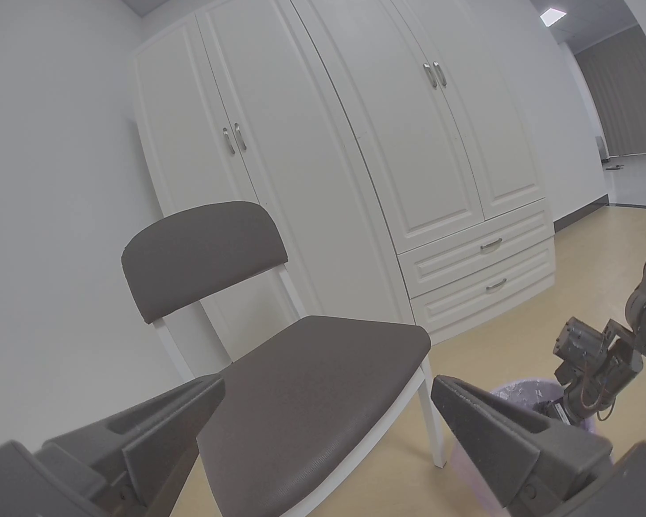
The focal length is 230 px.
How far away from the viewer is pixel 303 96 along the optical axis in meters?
0.723

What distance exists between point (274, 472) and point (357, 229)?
28.76 inches

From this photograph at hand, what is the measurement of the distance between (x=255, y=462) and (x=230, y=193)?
0.797 metres

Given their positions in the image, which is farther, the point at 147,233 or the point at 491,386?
the point at 491,386

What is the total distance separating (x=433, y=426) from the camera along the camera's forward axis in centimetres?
38.0

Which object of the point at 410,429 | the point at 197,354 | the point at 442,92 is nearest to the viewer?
the point at 410,429

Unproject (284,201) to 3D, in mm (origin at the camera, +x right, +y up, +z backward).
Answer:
(-136, 203, -795)

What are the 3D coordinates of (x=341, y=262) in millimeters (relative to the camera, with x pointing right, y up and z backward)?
(67, -13, -834)

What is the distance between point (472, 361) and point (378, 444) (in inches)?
18.09

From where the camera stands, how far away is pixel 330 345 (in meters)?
0.417

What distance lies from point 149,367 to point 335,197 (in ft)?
3.136

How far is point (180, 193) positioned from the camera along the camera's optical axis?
31.13 inches

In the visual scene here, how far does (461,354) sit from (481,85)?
3.613 feet

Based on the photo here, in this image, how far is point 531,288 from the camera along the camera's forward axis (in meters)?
0.842

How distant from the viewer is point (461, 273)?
0.827m

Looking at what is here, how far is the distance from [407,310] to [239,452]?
2.559 feet

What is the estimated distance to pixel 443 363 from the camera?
2.557ft

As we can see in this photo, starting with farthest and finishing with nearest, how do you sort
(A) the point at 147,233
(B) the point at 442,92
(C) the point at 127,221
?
(C) the point at 127,221 > (B) the point at 442,92 > (A) the point at 147,233

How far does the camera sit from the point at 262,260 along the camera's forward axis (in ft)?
1.900

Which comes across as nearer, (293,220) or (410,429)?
(410,429)

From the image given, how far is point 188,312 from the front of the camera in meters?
1.041

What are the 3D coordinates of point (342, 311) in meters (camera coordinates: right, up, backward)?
(0.074, -0.204, -0.870)

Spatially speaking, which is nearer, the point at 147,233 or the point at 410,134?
the point at 147,233
